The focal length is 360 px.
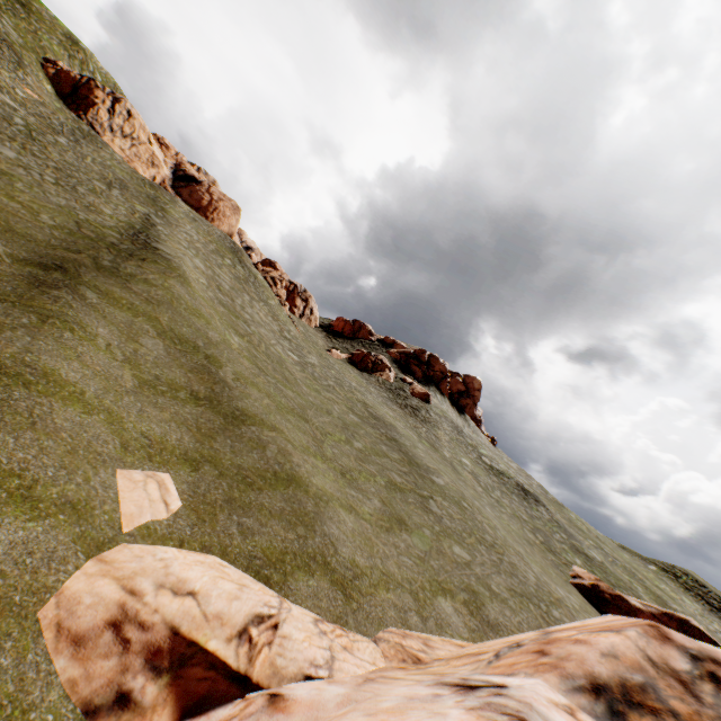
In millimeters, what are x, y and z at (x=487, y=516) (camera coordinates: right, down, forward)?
(8262, 10171, 23500)

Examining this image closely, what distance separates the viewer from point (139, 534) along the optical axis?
7402 mm

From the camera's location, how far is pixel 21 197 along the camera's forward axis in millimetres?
17047

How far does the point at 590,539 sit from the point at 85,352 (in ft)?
168

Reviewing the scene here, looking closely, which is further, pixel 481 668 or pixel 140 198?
pixel 140 198

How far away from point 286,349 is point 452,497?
17265 millimetres

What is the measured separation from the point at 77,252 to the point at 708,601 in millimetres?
74240

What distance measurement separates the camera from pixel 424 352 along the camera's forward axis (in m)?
56.1

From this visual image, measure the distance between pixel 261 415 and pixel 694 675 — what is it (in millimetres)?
13681

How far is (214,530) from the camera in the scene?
8891 millimetres

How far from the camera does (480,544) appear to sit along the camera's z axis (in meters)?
18.5

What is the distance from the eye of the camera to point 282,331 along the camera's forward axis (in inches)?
1347

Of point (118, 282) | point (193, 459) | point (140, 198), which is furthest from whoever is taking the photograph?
point (140, 198)

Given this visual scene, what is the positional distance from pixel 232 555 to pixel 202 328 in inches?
469

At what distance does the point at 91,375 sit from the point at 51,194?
16644 mm

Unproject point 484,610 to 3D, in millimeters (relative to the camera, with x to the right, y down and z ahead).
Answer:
(4605, 9231, 13336)

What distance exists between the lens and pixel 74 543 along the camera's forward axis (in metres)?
6.26

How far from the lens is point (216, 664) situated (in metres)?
5.75

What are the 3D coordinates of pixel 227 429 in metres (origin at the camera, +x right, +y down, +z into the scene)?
(-4.74, 2.46, 12.79)

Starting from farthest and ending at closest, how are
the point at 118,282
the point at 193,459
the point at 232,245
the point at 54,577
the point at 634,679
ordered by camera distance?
1. the point at 232,245
2. the point at 118,282
3. the point at 193,459
4. the point at 54,577
5. the point at 634,679

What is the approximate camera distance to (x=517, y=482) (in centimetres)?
4000

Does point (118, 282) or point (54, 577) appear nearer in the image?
point (54, 577)
